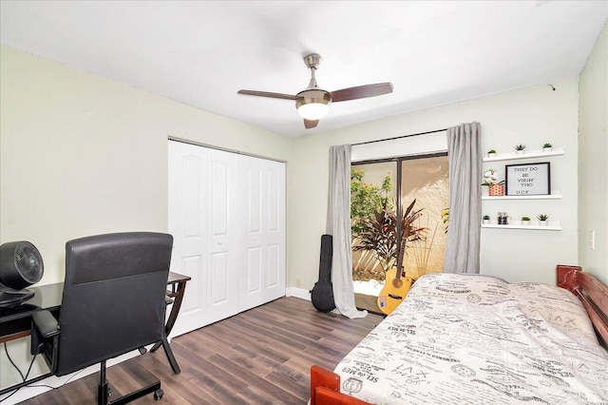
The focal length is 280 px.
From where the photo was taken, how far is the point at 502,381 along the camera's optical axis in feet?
4.09

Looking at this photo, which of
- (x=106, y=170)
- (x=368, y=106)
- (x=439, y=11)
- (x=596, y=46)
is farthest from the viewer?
(x=368, y=106)

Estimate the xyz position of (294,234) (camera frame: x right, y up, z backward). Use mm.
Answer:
(-159, -506, -4441)

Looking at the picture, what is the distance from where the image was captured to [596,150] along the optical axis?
197cm

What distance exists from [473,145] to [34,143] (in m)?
3.86

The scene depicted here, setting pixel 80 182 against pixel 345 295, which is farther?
pixel 345 295

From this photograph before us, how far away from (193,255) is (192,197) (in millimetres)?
657

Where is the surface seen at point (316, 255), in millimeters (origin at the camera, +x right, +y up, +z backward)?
(191, -787, -4168)

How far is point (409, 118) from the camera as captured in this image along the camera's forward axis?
3393 mm

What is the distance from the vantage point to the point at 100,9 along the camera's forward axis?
1630 millimetres

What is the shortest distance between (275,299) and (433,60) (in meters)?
3.60

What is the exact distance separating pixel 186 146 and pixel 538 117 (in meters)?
3.57

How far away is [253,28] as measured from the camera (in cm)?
180

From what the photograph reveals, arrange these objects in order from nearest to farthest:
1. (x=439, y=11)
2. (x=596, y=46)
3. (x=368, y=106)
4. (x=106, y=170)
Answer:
(x=439, y=11)
(x=596, y=46)
(x=106, y=170)
(x=368, y=106)

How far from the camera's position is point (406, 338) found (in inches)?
65.2

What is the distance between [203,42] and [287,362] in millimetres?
2645

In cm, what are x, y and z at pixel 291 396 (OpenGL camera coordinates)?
(-9, -141, -202)

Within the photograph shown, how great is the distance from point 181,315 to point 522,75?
4049 mm

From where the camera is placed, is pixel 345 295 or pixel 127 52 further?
pixel 345 295

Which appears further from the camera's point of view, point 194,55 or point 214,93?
point 214,93

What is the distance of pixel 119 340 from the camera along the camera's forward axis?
5.58ft

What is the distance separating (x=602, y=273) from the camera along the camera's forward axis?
1837 millimetres

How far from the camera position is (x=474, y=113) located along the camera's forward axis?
2.96m
